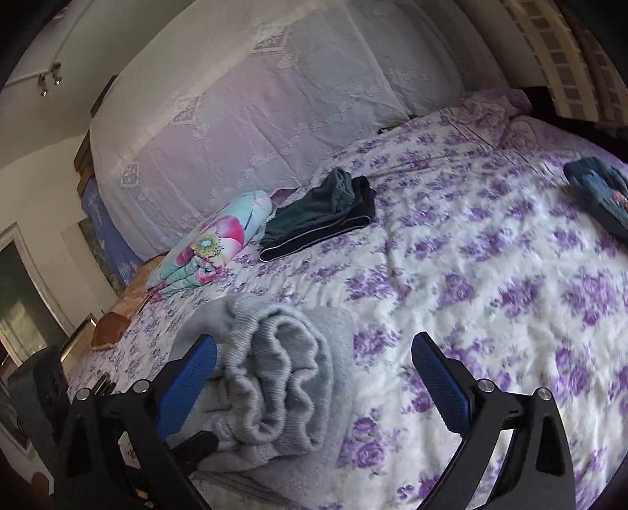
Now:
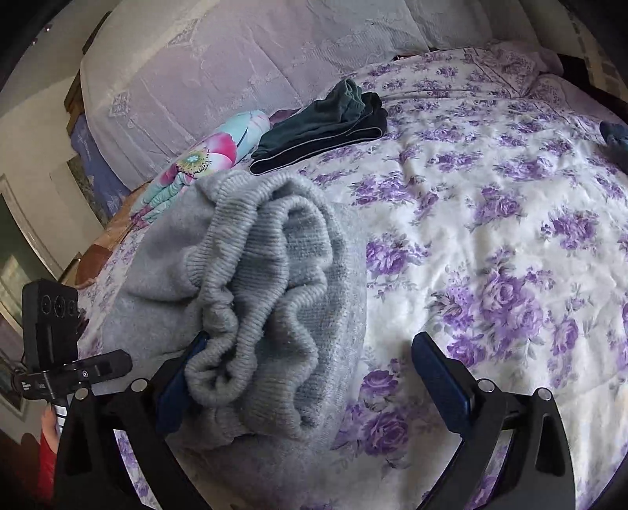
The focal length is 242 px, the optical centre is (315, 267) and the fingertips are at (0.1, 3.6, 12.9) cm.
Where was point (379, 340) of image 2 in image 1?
[364, 398]
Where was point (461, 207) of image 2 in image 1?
[428, 294]
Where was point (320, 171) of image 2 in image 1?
[320, 264]
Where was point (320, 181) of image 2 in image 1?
[322, 275]
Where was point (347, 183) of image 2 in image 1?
[343, 279]
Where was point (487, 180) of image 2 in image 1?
[452, 264]
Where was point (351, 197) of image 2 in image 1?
[346, 292]
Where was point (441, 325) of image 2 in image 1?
[408, 387]
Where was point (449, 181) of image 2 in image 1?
[422, 270]
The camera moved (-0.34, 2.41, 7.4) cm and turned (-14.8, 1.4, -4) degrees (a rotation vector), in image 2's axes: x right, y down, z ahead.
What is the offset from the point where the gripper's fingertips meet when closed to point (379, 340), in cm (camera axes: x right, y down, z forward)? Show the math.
Same point in image 1: (364, 398)
Lens distortion: too large to triangulate
Depth by eye: about 11.6 cm
Right of the camera: about 3.3 cm
Down from the camera: about 3.7 cm
Offset = (right, down, depth) - fingertips = (3.3, 3.7, 11.6) - (0.1, 3.6, 12.9) = (3.2, 0.1, -1.3) cm
Between the fingers? maybe
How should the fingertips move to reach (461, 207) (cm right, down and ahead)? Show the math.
Same point in image 1: (428, 294)
Lens distortion: too large to triangulate
Depth by eye: about 16.1 cm
Right of the camera: about 11.5 cm
Down from the camera: about -4.7 cm
Offset = (right, down, depth) - fingertips = (11.5, -4.7, 16.1) - (0.1, 3.6, 12.9) = (11.4, -8.3, 3.2) cm
Between the fingers? no
